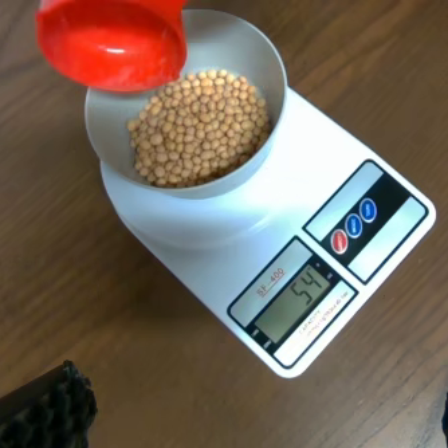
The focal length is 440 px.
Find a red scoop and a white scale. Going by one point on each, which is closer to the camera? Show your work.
Red scoop: at (112, 40), depth: about 21.7 cm
White scale: at (285, 248), depth: about 28.6 cm
Comparison: 21.7 < 28.6
Answer: red scoop
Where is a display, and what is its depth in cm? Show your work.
Location: (297, 299)
Edge pixels: (264, 333), (320, 274)
Apparent size = sqrt((320 - 264)^2 + (333 - 274)^2) = 81 px
True size: about 5.2 cm
Depth = focal length * true size / apparent size = 440 * 5.2 / 81 = 28.2 cm
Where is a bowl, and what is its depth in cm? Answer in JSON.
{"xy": [228, 44], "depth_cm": 27.9}
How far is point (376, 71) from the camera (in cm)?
33.8
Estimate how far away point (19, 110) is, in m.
0.361
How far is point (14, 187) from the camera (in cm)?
34.3
